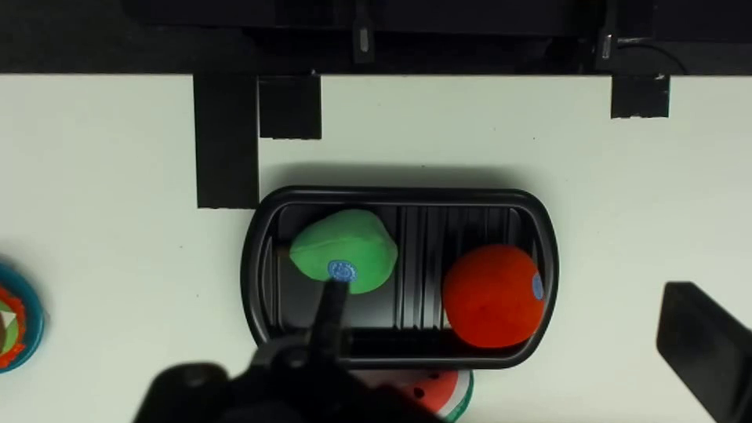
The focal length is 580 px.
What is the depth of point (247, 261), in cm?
46.1
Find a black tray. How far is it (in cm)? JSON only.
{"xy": [396, 195], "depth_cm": 45.4}
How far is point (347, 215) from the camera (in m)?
0.440
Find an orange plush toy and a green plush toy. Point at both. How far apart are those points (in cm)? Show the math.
Orange plush toy: pixel (492, 297), depth ≈ 42.2 cm
Green plush toy: pixel (348, 249), depth ≈ 42.5 cm
Offset in the image plane ≈ 11.2 cm
Depth offset = 42.5 − 42.2 = 0.3 cm
Straight-line distance = √(offset in the image plane² + depth offset²) = √(11.2² + 0.3²) = 11.2 cm
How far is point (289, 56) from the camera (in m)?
0.514
